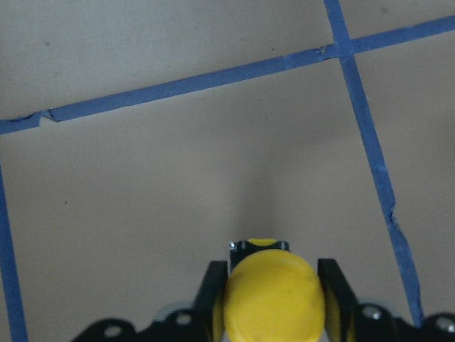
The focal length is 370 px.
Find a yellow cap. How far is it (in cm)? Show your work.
Pixel: (274, 297)
Endpoints: (225, 295), (323, 295)
Size in the image = 323 - 225 = 98 px
Real size: about 3.8 cm
Distance = focal length * real size / size in the image = 370 * 3.8 / 98 = 14.3 cm
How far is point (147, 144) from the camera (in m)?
0.241
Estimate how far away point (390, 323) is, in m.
0.107
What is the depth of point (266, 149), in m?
0.238
